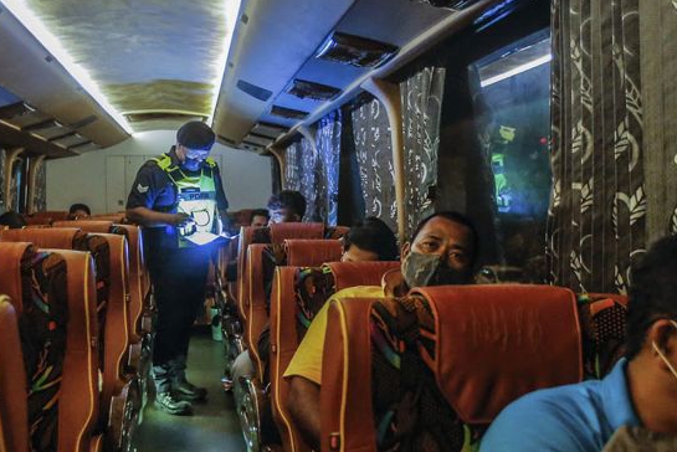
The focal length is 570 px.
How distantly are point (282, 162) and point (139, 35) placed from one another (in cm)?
595

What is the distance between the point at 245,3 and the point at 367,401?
4.12 metres

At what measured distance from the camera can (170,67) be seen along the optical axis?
7203 mm

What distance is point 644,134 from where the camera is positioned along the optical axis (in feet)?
8.74

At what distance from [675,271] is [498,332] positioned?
356 mm

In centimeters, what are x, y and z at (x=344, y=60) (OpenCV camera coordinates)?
(2, -135, 484)

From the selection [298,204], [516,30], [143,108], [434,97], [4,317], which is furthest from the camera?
[143,108]

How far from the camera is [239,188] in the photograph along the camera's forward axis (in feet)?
41.1

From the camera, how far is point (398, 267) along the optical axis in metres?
2.55

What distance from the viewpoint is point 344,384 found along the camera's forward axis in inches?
48.7

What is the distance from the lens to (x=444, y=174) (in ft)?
16.2

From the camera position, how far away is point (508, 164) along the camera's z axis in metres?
4.24

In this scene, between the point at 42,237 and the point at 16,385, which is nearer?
the point at 16,385

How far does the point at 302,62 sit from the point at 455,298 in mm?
4358

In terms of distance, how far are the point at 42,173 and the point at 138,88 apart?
4.95 m

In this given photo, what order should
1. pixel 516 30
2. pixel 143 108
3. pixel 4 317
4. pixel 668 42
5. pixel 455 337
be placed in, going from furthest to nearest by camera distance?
pixel 143 108
pixel 516 30
pixel 668 42
pixel 455 337
pixel 4 317

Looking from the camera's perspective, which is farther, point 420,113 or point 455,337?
point 420,113

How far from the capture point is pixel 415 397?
4.33ft

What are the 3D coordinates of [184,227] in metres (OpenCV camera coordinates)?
(-1.16, 0.01, 4.17)

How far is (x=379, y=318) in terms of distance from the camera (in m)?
1.31

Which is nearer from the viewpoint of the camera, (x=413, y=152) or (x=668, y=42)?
(x=668, y=42)

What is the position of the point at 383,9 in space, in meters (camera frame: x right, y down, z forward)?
(0.26, -1.39, 3.85)

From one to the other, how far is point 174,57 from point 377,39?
10.7ft
